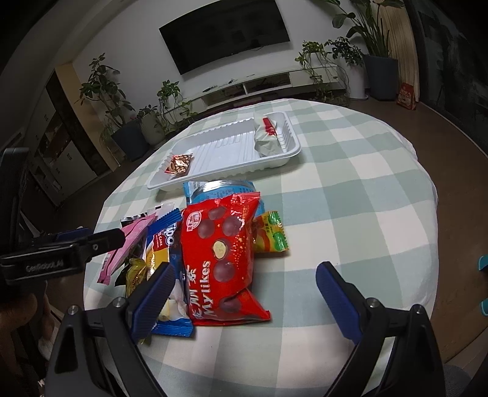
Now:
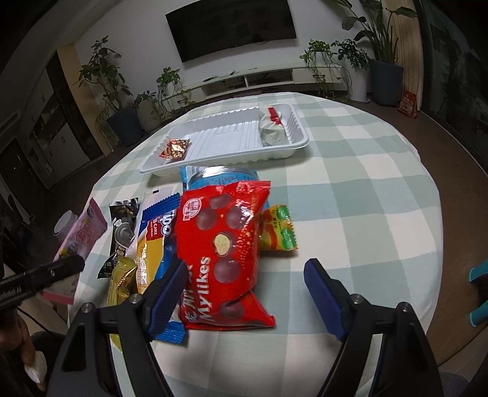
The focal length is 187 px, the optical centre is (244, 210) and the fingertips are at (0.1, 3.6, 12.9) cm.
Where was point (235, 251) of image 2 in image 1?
[230, 255]
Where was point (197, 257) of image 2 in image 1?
[199, 262]
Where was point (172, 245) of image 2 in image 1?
[177, 254]
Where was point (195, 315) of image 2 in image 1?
[200, 311]
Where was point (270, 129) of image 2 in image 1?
[264, 140]
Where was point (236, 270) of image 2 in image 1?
[231, 271]
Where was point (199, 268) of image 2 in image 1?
[201, 271]
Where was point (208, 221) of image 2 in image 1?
[207, 230]
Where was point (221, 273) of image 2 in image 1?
[219, 274]
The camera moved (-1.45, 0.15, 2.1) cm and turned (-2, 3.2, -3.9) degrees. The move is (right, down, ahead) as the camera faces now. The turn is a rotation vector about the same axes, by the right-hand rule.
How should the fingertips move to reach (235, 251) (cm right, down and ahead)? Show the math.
Match in image 1: (230, 255)
Lens distortion: small
With the camera's turn undone = (230, 255) rotated by (2, -3.2, 3.9) degrees = (217, 247)
Disparity in x = 217 - 235 = -18 px
Pixels from centre = 217 - 244 = -27 px
Depth = (focal length * move right - pixels from centre * move ahead) / disparity = (187 * (-1.45) - (-27) * 2.1) / (-18) = (-271.15 - (-56.7)) / (-18) = -214.45 / (-18) = 11.9 cm
Right of the camera = (x - centre x) * depth / focal length = (235 - 244) * 11.9 / 187 = -0.6 cm
Down from the camera = (y - centre y) * depth / focal length = (251 - 210) * 11.9 / 187 = 2.6 cm
From the fingertips = (right, down, depth) - fingertips = (-0.6, 2.6, 11.9) - (0.1, 3.6, 12.9) = (-0.7, -1.0, -1.0) cm
Between the fingers? maybe
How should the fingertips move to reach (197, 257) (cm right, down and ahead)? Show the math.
Match in image 1: (199, 262)
Lens distortion: small
With the camera's turn undone = (199, 262) rotated by (2, -3.2, 3.9) degrees = (185, 252)
Disparity in x = 185 - 197 = -12 px
Pixels from centre = 185 - 244 = -59 px
Depth = (focal length * move right - pixels from centre * move ahead) / disparity = (187 * (-1.45) - (-59) * 2.1) / (-12) = (-271.15 - (-123.9)) / (-12) = -147.25 / (-12) = 12.3 cm
Right of the camera ≈ -3.2 cm
Down from the camera ≈ 3.2 cm
From the fingertips = (right, down, depth) - fingertips = (-3.2, 3.2, 12.3) - (0.1, 3.6, 12.9) = (-3.3, -0.4, -0.6) cm
Between the fingers? maybe
